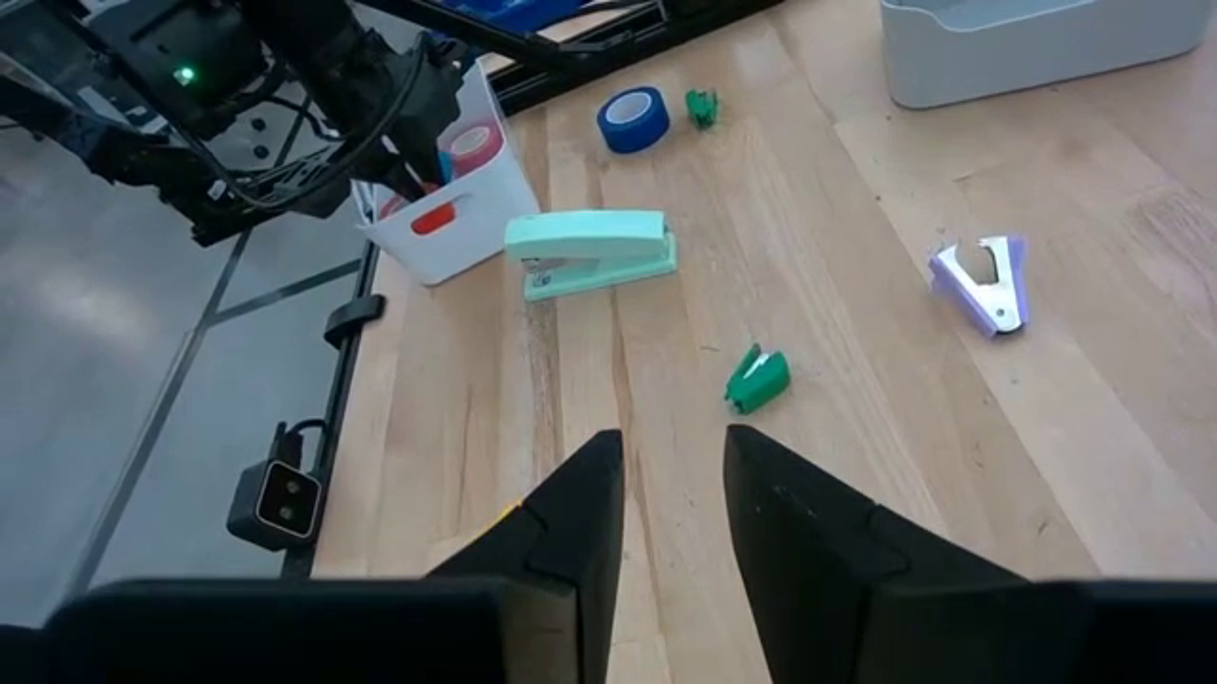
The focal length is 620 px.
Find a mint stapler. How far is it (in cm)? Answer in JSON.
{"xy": [584, 249], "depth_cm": 42.6}
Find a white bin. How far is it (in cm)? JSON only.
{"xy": [974, 48], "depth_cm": 39.3}
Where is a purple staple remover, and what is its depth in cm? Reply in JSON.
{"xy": [995, 303], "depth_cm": 32.0}
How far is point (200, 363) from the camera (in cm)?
226.4
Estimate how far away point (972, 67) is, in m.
0.405
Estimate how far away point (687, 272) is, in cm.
43.3
